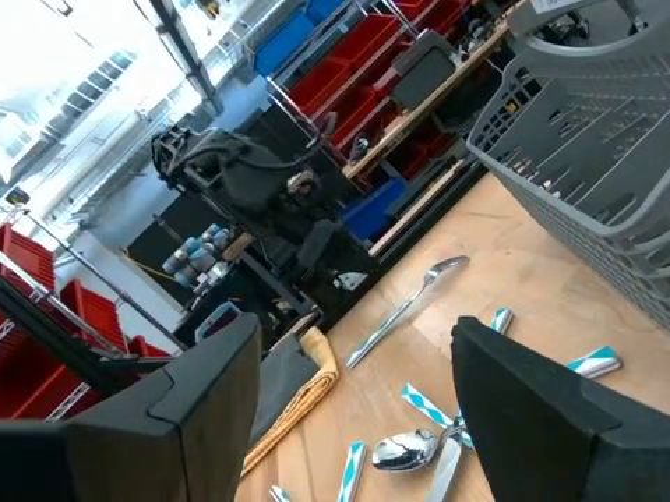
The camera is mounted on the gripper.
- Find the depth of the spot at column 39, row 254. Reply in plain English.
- The distance between the lens and the spot at column 39, row 254 is 177.8 cm.
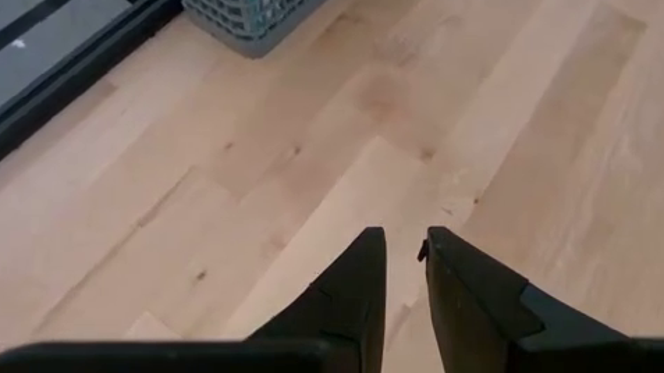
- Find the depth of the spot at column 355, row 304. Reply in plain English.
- The distance between the lens and the spot at column 355, row 304 is 6.8 cm.
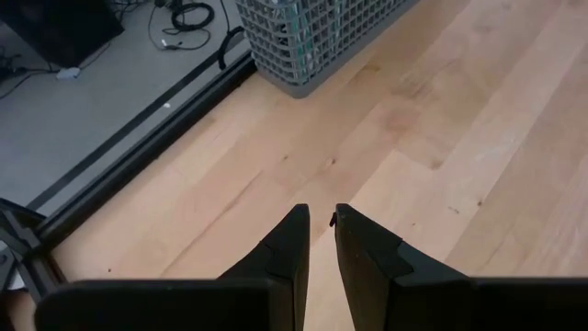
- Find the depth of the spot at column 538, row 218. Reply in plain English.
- The distance between the lens and the spot at column 538, row 218 is 24.7 cm.
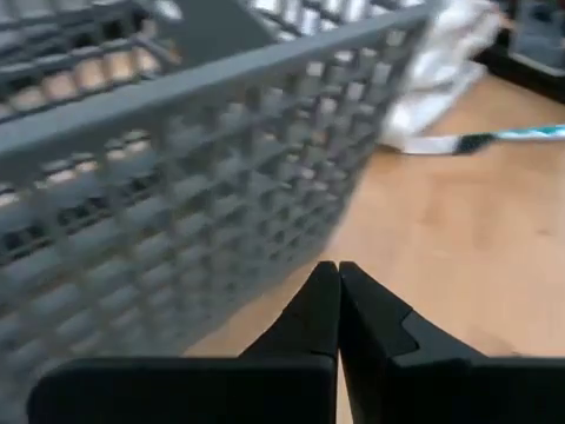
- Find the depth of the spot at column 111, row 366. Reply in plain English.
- The distance between the lens and the spot at column 111, row 366 is 3.5 cm.
